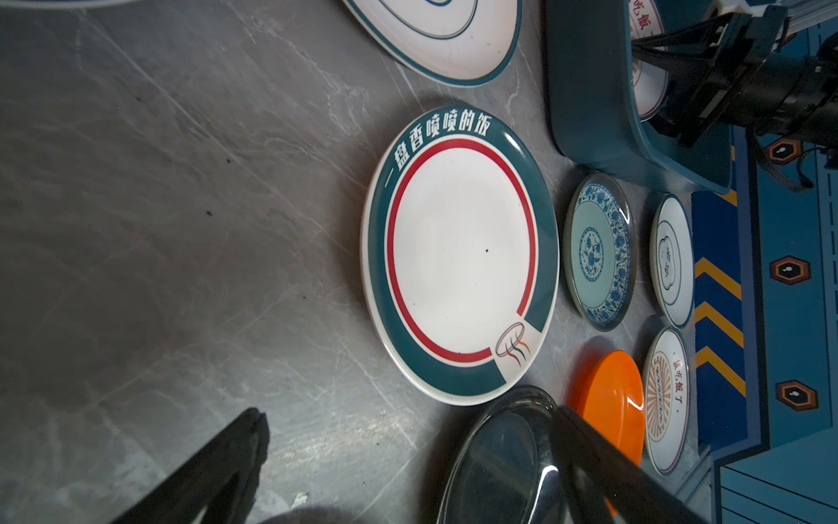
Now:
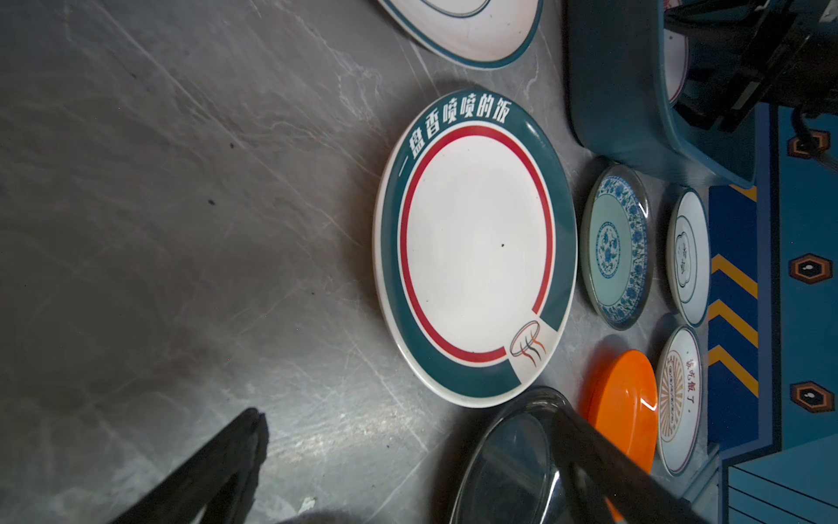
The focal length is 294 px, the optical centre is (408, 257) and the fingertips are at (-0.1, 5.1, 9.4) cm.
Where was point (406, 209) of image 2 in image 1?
[392, 217]
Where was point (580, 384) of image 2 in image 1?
[567, 385]
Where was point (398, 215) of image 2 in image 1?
[385, 223]
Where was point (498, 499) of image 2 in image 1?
[487, 497]
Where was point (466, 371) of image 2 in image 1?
[452, 371]
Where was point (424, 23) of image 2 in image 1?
[406, 45]
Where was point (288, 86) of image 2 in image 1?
[280, 105]
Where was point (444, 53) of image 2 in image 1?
[427, 73]
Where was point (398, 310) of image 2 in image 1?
[385, 312]
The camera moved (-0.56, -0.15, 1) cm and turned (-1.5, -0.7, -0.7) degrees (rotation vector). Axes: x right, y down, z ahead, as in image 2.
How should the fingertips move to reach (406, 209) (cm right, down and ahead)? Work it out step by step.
Same point in image 1: (392, 217)
Lens distortion: small
Corrected for the turn = (392, 217) rotated by (1.5, 0.7, 0.7) degrees = (396, 209)
Shift in x = 396 - 406 = -10 px
Pixels from centre = 396 - 408 = -12 px
Depth = (focal length * move right - pixels from centre * move ahead) / shift = (294 * (-0.56) - (-12) * 1) / (-10) = (-164.64 - (-12)) / (-10) = -152.64 / (-10) = 15.3 cm
Right of the camera: about -0.1 cm
Down from the camera: about -2.3 cm
From the fingertips = (right, down, depth) - fingertips = (-0.1, -2.3, 15.3) - (-0.1, 5.1, 9.4) = (0.0, -7.4, 5.9) cm
Would closing now pinch that exact spot? no
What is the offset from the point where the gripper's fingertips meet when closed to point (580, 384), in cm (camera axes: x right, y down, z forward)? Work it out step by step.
Same point in image 1: (567, 385)
Lens distortion: small
Corrected for the turn = (567, 385) rotated by (1.5, 0.7, 0.7) degrees = (568, 379)
Shift in x = 568 - 580 = -12 px
Pixels from centre = 568 - 408 = 160 px
Depth = (focal length * move right - pixels from centre * move ahead) / shift = (294 * (-0.56) - 160 * 1) / (-12) = (-164.64 - 160) / (-12) = -324.64 / (-12) = 27.1 cm
Right of the camera: about 16.0 cm
Down from the camera: about 11.1 cm
From the fingertips = (right, down, depth) - fingertips = (16.0, 11.1, 27.1) - (-0.1, 5.1, 9.4) = (16.1, 6.0, 17.7) cm
Would closing now pinch that exact spot? no
